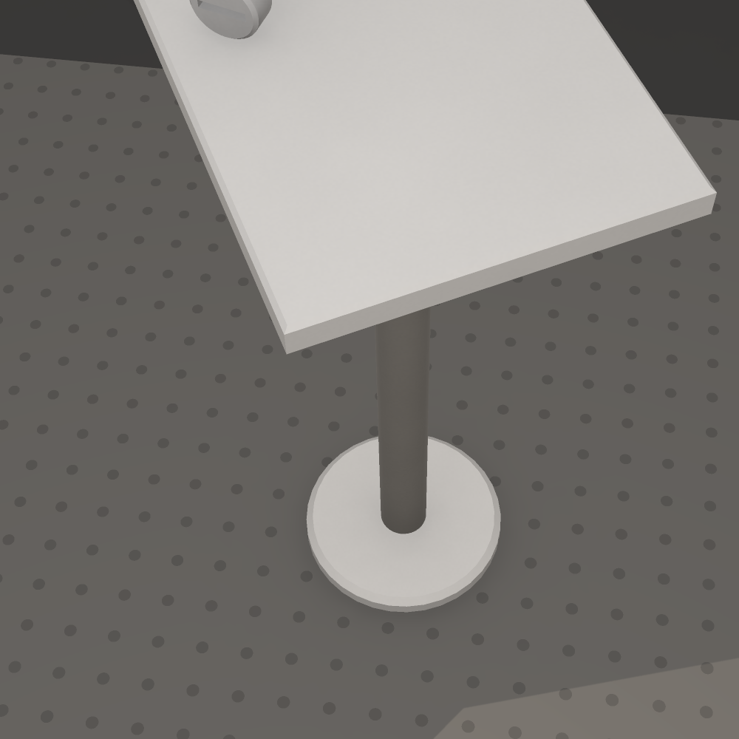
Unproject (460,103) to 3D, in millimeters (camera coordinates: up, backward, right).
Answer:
(50, -277, 17)

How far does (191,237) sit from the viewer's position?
507 millimetres

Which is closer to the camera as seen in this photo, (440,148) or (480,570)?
(440,148)

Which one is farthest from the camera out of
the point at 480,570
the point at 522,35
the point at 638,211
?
the point at 480,570

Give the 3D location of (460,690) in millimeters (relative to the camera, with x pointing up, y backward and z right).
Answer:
(-91, -415, 26)

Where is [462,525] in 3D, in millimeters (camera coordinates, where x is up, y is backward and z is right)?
(-46, -435, 28)

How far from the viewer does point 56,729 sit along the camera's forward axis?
1.350 ft

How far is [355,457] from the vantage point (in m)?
0.448

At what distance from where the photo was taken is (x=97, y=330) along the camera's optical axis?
1.596 feet

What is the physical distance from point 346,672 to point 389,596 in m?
0.025

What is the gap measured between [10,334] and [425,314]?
0.195 metres

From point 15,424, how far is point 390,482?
133 millimetres

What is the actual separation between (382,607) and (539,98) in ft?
0.635

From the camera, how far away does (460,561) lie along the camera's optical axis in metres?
0.428

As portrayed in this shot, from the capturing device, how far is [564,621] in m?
0.426

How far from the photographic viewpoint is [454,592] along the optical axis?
42.5 cm

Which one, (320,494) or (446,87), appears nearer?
(446,87)

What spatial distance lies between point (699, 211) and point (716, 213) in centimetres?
24.9

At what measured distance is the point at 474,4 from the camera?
0.292 meters

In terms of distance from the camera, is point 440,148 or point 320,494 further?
point 320,494

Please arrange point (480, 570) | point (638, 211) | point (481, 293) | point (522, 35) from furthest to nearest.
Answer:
point (481, 293) > point (480, 570) > point (522, 35) > point (638, 211)

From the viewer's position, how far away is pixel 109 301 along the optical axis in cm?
49.3

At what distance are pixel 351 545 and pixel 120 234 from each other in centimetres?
14.9
